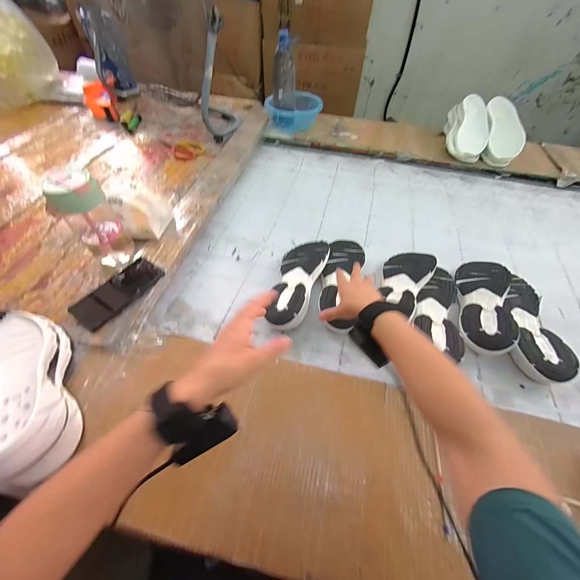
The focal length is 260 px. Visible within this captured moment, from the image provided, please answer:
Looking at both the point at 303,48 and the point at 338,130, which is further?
the point at 303,48

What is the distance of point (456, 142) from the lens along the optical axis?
895mm

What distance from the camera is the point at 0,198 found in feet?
2.25

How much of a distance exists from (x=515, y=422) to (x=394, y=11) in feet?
7.33

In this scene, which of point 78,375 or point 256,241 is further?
point 256,241

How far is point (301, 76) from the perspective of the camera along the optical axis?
65.67 inches

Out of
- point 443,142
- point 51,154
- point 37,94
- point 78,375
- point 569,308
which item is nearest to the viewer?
point 78,375

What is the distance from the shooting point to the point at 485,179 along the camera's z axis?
34.85 inches

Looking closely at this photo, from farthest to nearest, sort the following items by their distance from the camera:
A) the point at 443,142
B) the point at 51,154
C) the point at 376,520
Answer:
the point at 443,142 → the point at 51,154 → the point at 376,520

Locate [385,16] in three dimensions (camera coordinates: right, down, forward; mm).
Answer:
(587, -1685, 1587)

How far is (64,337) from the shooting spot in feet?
1.48

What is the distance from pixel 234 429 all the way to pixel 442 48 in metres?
2.37

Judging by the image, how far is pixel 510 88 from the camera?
166.3 cm

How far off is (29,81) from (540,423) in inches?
71.37

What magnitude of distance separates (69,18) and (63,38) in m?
0.13

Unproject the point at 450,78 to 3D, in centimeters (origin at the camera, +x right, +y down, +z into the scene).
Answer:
(105.8, -139.3, 169.8)

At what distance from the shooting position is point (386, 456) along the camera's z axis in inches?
15.13

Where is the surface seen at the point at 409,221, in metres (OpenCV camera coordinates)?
(0.346, -0.198, 0.742)

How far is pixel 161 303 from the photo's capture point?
563mm

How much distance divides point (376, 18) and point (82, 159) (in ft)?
6.27

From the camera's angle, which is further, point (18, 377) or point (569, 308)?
point (569, 308)

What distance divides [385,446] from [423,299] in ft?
1.00

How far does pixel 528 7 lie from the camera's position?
138.1 cm
